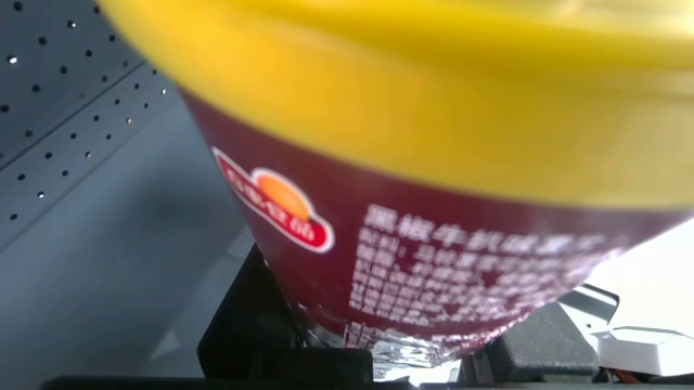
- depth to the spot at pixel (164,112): 387 mm
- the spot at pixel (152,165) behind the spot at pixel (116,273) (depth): 64 mm
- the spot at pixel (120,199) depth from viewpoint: 320 mm
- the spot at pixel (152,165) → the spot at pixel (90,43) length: 112 mm
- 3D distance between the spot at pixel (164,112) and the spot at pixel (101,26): 109 mm
